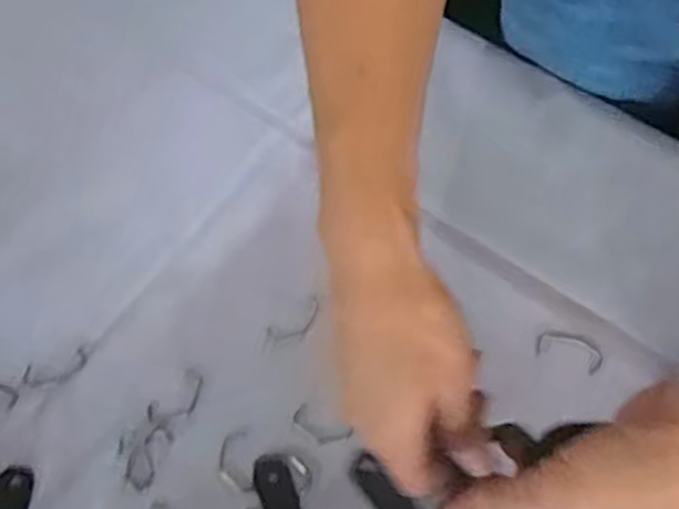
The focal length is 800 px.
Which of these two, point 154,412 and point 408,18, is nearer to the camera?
point 408,18

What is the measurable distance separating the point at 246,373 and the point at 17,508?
0.147 meters

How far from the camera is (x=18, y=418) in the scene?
525 mm

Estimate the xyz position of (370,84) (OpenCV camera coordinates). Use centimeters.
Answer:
(1.3, -6.7, 31.2)

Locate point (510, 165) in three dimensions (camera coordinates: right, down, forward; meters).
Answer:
(0.113, -0.059, 0.514)

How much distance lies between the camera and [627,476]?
288 mm

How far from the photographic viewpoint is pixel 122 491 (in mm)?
495

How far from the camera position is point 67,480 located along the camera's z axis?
504mm

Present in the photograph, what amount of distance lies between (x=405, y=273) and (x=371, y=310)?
20mm

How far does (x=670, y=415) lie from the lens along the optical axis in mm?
287

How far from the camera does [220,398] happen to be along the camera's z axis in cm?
50.6

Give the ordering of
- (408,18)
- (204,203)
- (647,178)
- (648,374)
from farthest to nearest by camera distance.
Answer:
(204,203), (647,178), (648,374), (408,18)

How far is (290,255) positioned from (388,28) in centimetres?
24.6

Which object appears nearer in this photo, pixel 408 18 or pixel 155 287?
pixel 408 18

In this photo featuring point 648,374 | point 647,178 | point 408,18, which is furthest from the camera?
point 647,178

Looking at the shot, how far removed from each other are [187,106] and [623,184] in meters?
0.316

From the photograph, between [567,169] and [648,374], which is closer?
[648,374]

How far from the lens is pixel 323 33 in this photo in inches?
12.53

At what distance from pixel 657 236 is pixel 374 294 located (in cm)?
26.3

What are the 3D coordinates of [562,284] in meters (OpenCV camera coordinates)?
(0.141, 0.019, 0.489)

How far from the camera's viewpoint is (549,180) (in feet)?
1.680

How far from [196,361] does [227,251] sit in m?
0.076

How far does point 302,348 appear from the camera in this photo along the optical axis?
0.508m
